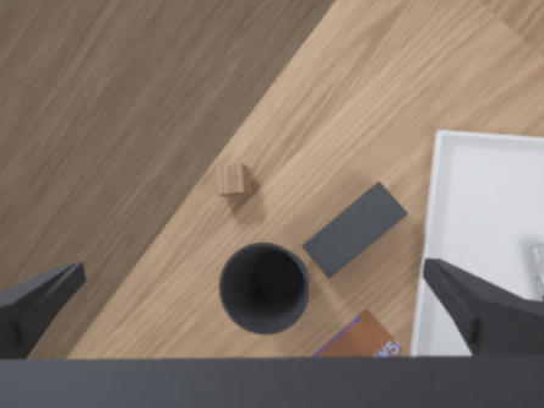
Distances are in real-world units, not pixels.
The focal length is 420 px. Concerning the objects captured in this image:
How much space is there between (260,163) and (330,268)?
13.8 cm

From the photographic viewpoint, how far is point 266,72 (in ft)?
3.934

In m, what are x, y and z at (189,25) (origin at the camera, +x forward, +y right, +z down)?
(1.252, -0.246, -0.531)

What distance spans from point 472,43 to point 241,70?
2.873 ft

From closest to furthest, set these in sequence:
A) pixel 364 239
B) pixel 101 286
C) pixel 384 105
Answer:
1. pixel 364 239
2. pixel 384 105
3. pixel 101 286

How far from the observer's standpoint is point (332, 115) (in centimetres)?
44.0

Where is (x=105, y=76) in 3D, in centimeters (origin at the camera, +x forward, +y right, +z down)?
(129.6, -51.2, -39.2)

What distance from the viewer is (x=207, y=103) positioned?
4.030 ft

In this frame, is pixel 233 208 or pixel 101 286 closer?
pixel 233 208

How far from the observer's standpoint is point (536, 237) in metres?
0.394

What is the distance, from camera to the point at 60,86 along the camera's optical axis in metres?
1.325

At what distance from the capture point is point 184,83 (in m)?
1.245

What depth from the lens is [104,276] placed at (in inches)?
49.74

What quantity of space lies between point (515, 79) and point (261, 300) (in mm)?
330

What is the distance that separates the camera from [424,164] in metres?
0.420

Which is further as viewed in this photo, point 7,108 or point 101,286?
point 7,108
